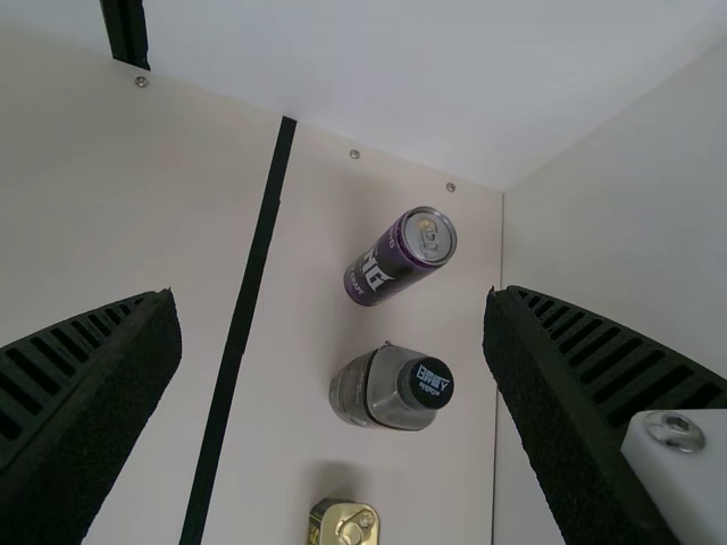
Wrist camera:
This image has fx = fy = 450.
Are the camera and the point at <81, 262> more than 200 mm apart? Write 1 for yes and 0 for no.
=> 1
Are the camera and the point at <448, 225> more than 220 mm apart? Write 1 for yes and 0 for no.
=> 1
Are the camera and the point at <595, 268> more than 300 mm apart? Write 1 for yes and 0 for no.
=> 1
